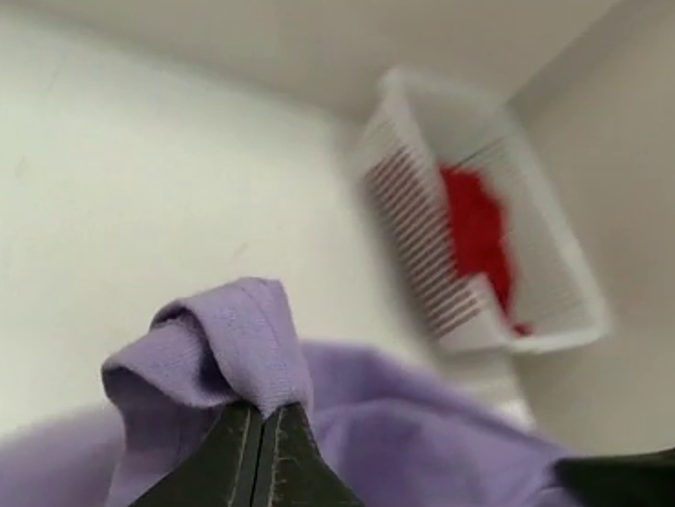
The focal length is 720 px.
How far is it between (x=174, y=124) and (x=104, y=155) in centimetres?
9.8

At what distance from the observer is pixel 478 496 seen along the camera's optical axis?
0.436 metres

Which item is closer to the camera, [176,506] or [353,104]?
[176,506]

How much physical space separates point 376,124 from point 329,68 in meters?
0.085

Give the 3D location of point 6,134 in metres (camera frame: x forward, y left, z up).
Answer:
(0.558, 0.260, 0.094)

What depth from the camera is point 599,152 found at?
92.2cm

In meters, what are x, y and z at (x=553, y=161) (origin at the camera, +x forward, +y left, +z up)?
(0.966, -0.280, 0.117)

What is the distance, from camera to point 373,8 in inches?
30.89

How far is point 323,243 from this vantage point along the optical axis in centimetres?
75.8

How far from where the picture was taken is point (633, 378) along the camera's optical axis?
0.843 meters

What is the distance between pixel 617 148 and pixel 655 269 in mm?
159

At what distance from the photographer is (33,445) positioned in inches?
17.61

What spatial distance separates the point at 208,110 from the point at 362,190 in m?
0.209

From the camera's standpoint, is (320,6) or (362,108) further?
(362,108)

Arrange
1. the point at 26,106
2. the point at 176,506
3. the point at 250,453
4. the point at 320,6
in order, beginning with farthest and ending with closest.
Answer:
the point at 320,6 > the point at 26,106 > the point at 250,453 > the point at 176,506

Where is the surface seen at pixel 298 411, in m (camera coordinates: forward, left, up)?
(0.132, 0.007, -0.030)

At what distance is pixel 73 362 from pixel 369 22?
49.5 centimetres

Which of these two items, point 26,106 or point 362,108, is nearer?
point 26,106

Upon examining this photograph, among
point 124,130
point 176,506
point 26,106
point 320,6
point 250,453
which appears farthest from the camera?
point 320,6

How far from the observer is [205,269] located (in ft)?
2.059

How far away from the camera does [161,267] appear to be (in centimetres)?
59.6

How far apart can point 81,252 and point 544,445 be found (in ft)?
1.204

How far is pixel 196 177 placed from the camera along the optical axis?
0.678 metres
